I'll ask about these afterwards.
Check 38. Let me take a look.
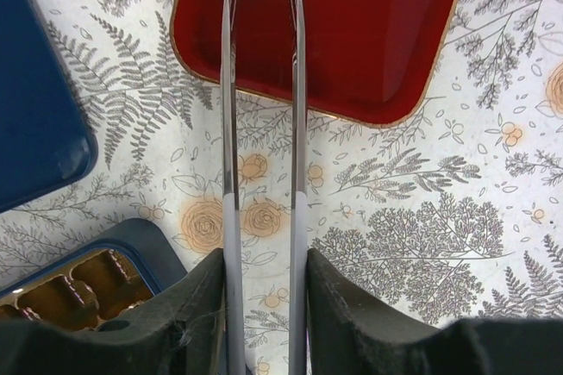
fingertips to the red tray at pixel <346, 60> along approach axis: 15.9 centimeters
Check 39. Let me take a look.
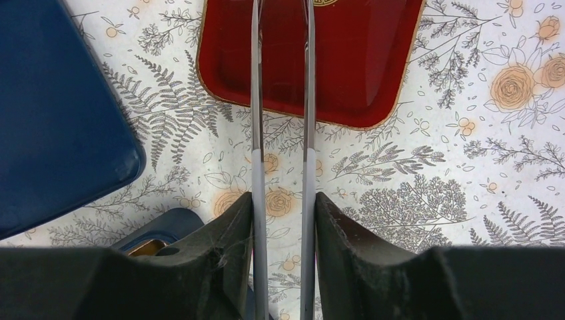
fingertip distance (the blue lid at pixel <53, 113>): 23.8 centimeters
